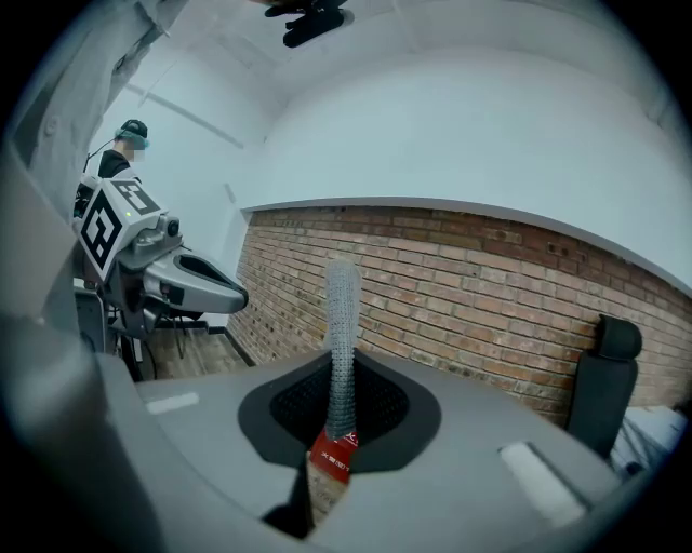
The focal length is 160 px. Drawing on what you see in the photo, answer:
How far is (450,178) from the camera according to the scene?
531 mm

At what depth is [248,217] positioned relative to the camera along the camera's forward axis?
5.355 feet

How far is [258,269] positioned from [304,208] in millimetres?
686

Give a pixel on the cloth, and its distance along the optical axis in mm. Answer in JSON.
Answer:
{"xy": [342, 324], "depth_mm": 94}

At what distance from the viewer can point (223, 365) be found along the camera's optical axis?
3.619 ft

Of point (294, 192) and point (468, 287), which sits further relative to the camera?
point (294, 192)

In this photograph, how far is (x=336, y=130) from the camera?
92.5 centimetres

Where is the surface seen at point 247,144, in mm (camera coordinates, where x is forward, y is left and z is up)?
(1405, 1149, 1475)

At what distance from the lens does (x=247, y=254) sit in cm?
154.6

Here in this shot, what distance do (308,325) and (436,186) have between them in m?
0.991

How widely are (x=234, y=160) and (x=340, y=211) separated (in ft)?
4.961

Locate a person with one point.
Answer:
(117, 156)

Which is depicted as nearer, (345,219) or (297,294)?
(345,219)

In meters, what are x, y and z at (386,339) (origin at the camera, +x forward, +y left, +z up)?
(0.719, -0.187, -0.319)

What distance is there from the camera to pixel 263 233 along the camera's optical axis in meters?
1.428

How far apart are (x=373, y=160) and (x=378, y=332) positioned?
862 millimetres

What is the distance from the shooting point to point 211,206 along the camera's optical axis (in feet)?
4.308

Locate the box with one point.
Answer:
(333, 458)

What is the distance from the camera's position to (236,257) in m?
1.614

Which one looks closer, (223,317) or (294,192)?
(294,192)
